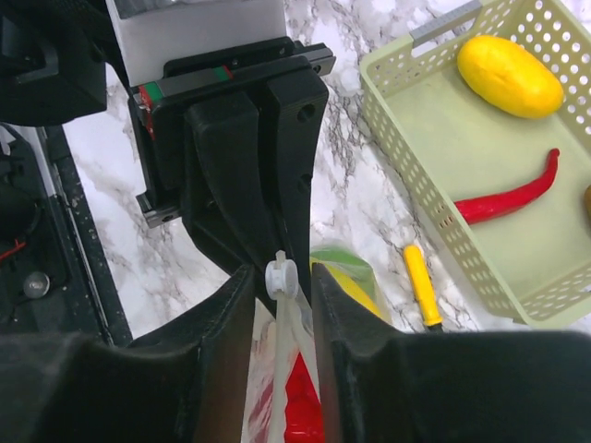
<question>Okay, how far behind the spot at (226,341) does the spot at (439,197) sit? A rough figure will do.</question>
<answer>25cm.</answer>
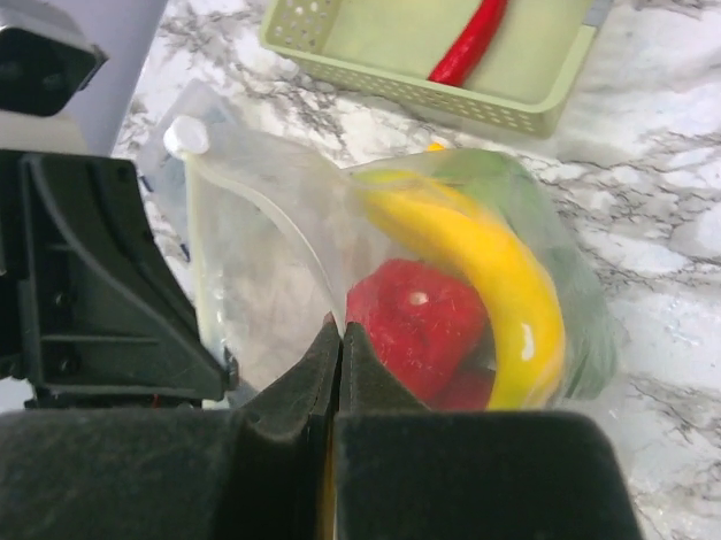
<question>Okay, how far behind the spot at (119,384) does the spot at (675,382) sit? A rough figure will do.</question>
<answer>13cm.</answer>
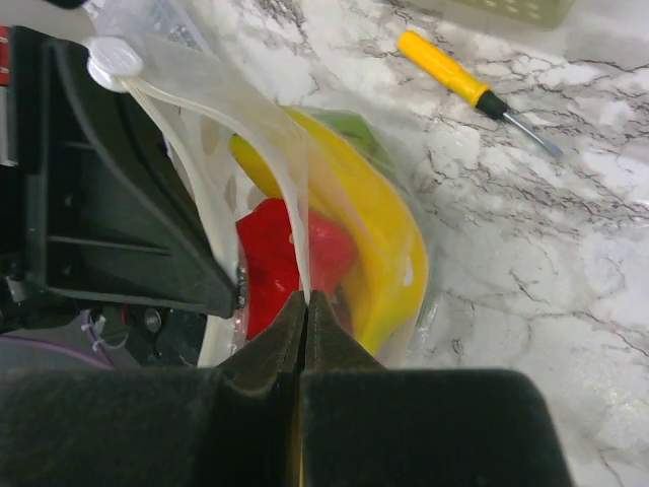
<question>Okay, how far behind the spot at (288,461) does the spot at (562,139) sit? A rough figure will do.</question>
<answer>21cm.</answer>
